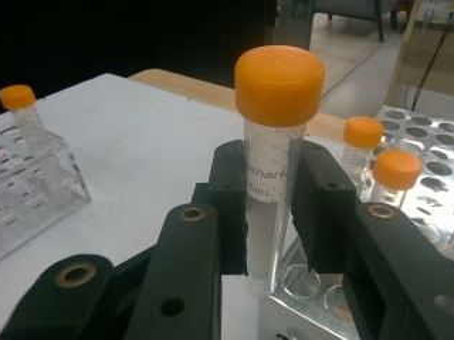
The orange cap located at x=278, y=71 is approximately 1.8 centimetres in width.
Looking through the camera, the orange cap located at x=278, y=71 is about 6.4 centimetres away.
